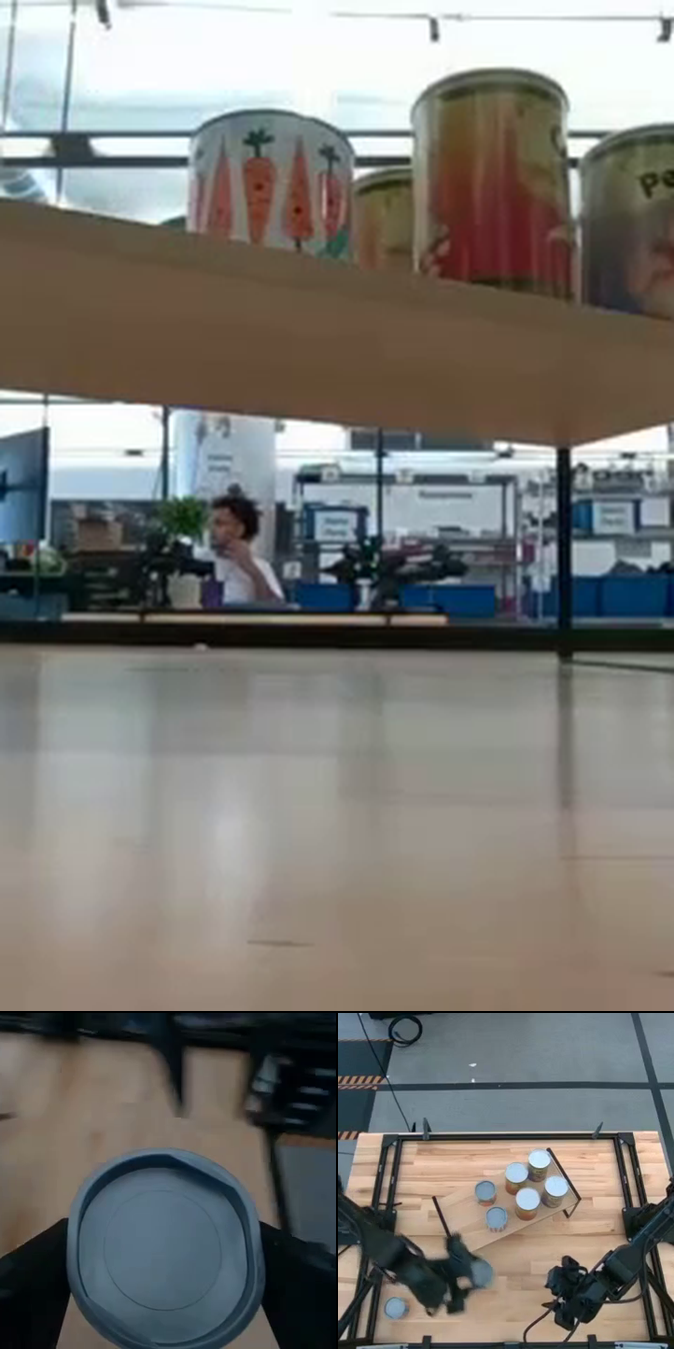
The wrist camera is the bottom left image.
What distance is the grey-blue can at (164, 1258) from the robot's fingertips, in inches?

About 0.6 in from the grey-blue can at (164, 1258).

